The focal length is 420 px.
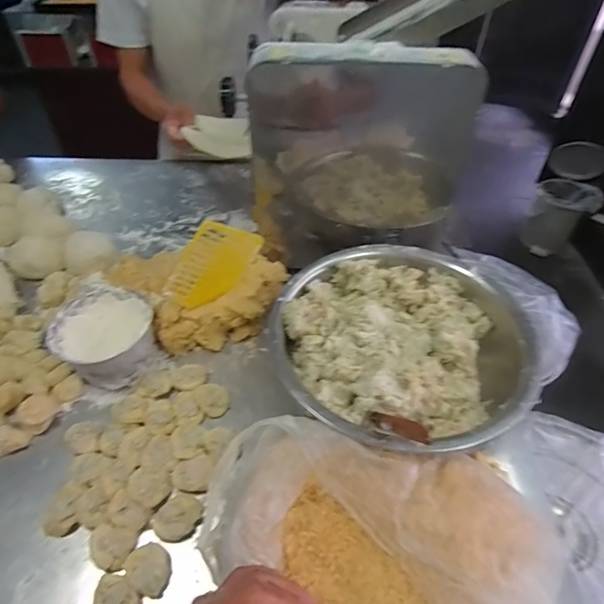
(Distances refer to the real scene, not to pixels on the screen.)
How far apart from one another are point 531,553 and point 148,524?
448 mm

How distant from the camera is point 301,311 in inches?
25.76

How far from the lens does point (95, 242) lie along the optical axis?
916mm

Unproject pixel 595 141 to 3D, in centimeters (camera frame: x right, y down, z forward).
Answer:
(142.5, -77.8, 203.2)

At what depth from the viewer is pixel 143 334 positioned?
70.4 cm

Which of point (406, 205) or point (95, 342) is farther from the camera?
point (406, 205)

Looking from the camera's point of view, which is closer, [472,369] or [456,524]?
[456,524]

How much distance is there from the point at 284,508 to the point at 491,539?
22.3cm

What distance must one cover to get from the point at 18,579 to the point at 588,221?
2532mm

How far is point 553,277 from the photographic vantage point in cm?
225.6

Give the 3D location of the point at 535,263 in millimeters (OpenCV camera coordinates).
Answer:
(1301, -215, 2335)

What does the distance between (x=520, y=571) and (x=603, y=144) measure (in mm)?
2259

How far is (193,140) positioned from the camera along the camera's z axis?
888 millimetres

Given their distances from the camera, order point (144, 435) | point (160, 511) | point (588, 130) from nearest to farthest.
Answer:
point (160, 511) → point (144, 435) → point (588, 130)

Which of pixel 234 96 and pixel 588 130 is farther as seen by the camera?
pixel 588 130

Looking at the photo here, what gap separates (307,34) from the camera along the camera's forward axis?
85.8cm

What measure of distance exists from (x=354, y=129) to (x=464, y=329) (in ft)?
3.861

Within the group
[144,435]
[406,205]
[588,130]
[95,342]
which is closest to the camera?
[144,435]

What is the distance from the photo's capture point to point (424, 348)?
64.3 cm

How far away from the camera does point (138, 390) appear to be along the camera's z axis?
0.673 m

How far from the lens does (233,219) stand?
1.042m

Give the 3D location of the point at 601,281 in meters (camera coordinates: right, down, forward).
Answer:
(1.489, -0.102, 2.077)

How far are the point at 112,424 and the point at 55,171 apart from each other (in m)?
0.929
